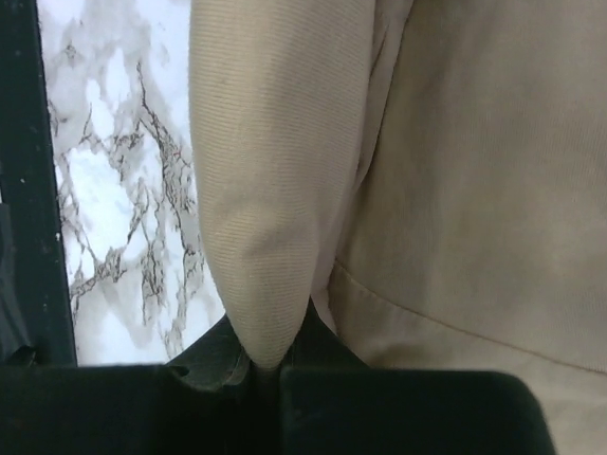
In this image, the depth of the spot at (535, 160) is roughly 12 centimeters.
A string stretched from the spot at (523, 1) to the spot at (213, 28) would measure 9 centimeters.
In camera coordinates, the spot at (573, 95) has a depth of 12 centimeters.
